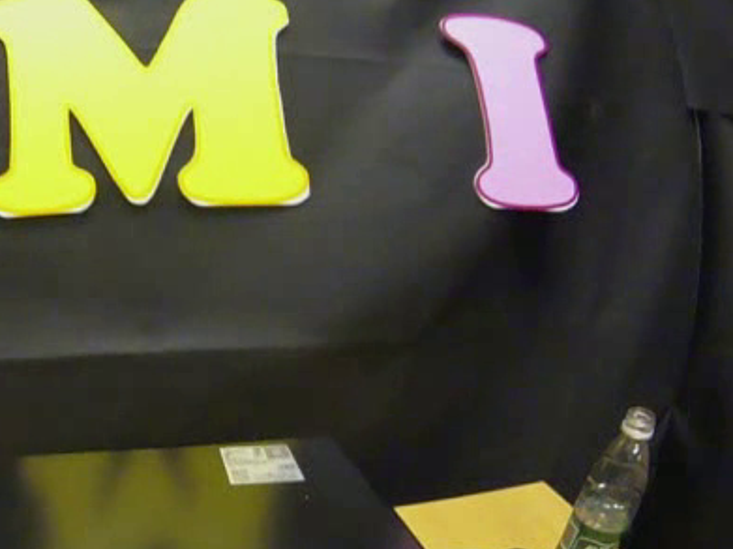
Input: How far off is the point at (542,171) from whoever took this picture? Reply in plain English.
Output: The depth is 29.6 inches.
Input: checking depth order, the point at (375,465) or the point at (227,349) nearer the camera? Reply in plain English.
Output: The point at (227,349).
Input: What is the direct line distance between the point at (261,68) and the point at (310,25)? Reply in plain English.
Output: Looks like 3.8 inches.
Input: Calculate the distance from the point at (375,465) to the point at (227,349). Reply in plain English.
Output: It's about 10.1 inches.
Input: What is the distance between the camera and the point at (261,68)? Reply in plain English.
Output: I'd estimate 24.8 inches.
Input: How much distance separates the camera from the point at (167,252)? Reply in plain English.
Output: 22.8 inches or so.
Input: How far away does the point at (310,25) sit from the point where this was shot? Reply in plain English.
Output: About 25.9 inches.
